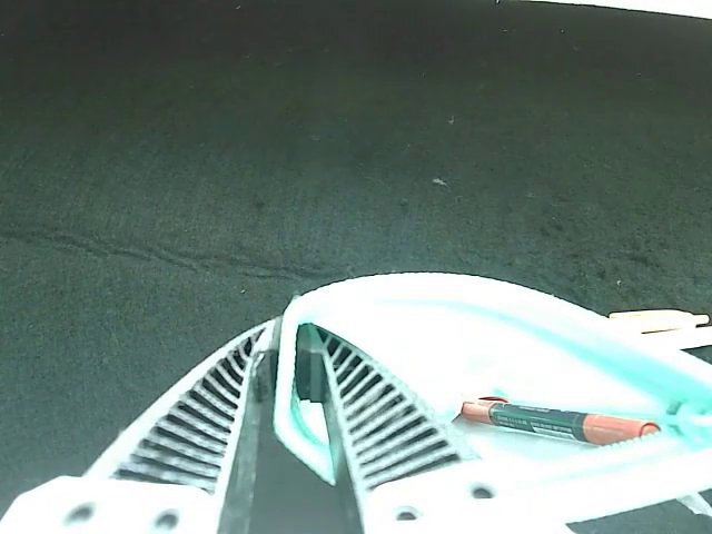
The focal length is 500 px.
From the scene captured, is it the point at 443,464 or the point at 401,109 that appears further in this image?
the point at 401,109

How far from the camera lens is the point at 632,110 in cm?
31.9

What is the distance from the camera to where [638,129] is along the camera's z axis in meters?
0.312

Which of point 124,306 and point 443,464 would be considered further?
point 124,306

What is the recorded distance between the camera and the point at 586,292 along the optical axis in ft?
0.925

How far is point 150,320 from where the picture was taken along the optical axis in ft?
1.158

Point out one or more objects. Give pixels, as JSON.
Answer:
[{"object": "red pen", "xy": [556, 421]}]

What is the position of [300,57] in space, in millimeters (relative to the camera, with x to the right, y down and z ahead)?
(-46, -172, 418)

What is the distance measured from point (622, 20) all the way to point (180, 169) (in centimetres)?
34.1

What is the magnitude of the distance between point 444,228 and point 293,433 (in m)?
0.223

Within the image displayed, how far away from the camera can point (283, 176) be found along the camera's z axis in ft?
1.229

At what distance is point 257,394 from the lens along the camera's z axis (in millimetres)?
114

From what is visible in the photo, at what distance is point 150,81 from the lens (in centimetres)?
45.2

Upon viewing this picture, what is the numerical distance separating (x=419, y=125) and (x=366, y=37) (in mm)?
103

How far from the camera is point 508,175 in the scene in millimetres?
325

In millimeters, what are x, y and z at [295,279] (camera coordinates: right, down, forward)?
(-41, 10, 336)

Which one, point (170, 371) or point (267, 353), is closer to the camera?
point (267, 353)

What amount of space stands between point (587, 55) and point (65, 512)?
1.251 ft
